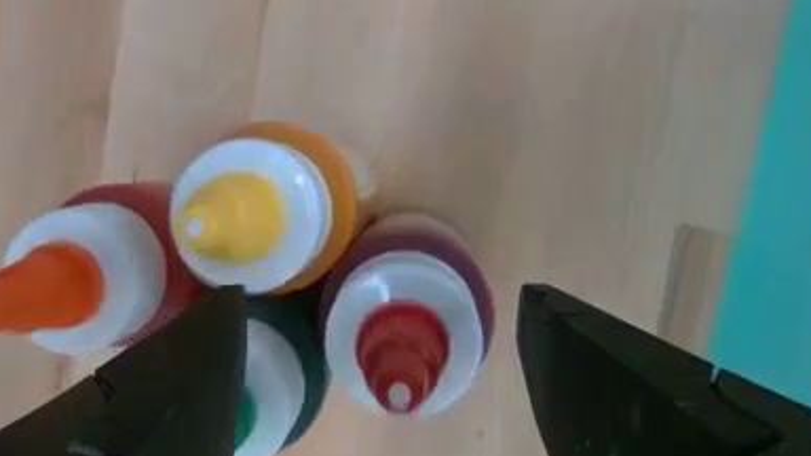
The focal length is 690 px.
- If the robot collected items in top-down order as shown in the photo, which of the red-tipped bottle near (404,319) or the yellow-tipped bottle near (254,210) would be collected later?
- The red-tipped bottle
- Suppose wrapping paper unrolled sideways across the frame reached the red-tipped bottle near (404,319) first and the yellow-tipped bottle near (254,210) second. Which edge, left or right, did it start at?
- Right
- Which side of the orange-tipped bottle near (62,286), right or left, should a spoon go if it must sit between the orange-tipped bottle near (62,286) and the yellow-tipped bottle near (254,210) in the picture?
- Right
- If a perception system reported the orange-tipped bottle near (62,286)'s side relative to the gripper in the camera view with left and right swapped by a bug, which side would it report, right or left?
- Right
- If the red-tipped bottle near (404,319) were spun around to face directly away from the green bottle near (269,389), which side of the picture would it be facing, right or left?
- Right
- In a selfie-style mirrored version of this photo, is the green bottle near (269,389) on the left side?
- No
